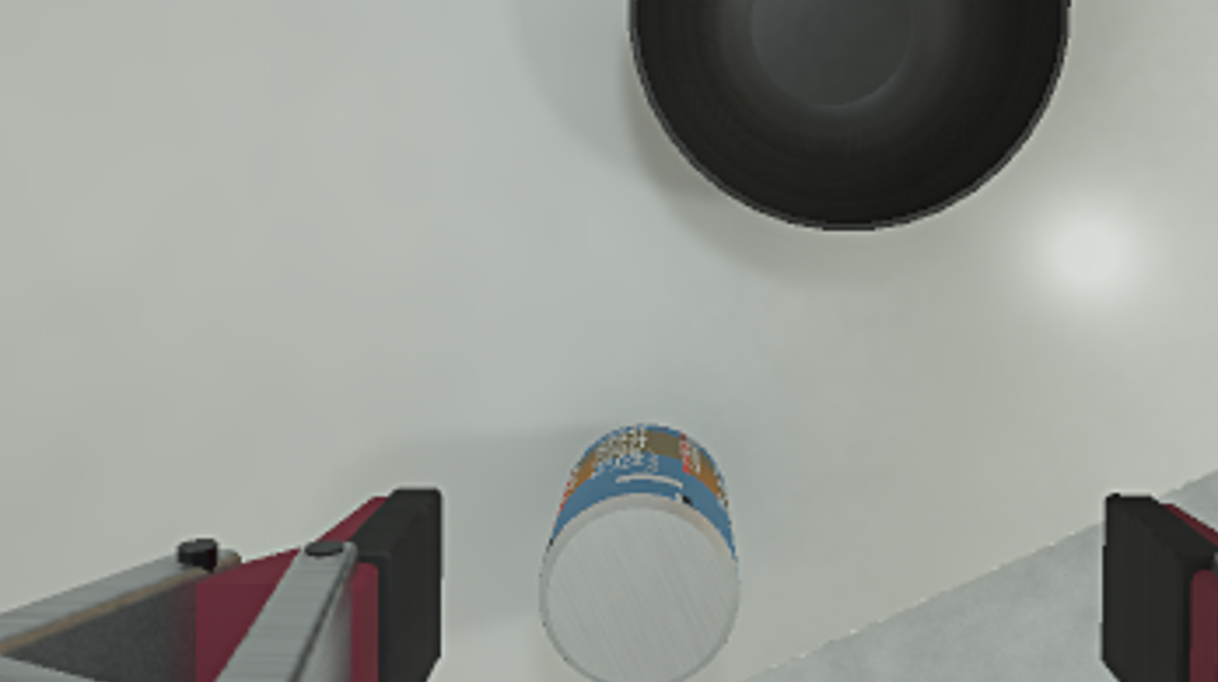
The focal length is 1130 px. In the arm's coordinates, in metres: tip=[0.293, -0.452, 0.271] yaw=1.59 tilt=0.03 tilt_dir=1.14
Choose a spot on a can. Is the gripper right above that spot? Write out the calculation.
Can: pixel (642, 561)
Where the gripper would land: (705, 280)
Error right in the picture ~ -0.025 m
Error up in the picture ~ -0.090 m
Picture right, in the arm's axes = (cos(yaw), sin(yaw)) = (cos(1.59), sin(1.59)) = (-0.019, 1.000)
Picture up, in the arm's axes = (-sin(yaw), cos(yaw)) = (-1.000, -0.019)
Move = error right * picture right + error up * picture up = -0.025 * (-0.019, 1.000) + (-0.090) * (-1.000, -0.019) = (0.090, -0.023) m
Target = tip + move = (0.293, -0.452) + (0.090, -0.023) = (0.383, -0.475) m
Length of the move = sqrt(0.090**2 + (-0.023)**2) = 0.093 m
Lined up (within 0.02 m)? 0.093 >= 0.02, so no
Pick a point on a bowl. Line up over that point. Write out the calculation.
Bowl: pixel (848, 8)
Where the gripper would land: (705, 280)
Error right in the picture ~ 0.063 m
Error up in the picture ~ 0.124 m
Picture right, in the arm's axes = (cos(yaw), sin(yaw)) = (cos(1.59), sin(1.59)) = (-0.019, 1.000)
Picture up, in the arm's axes = (-sin(yaw), cos(yaw)) = (-1.000, -0.019)
Move = error right * picture right + error up * picture up = 0.063 * (-0.019, 1.000) + 0.124 * (-1.000, -0.019) = (-0.125, 0.061) m
Target = tip + move = (0.293, -0.452) + (-0.125, 0.061) = (0.168, -0.391) m
Length of the move = sqrt((-0.125)**2 + 0.061**2) = 0.139 m
Already lined up (within 0.02 m)? 0.139 >= 0.02, so no
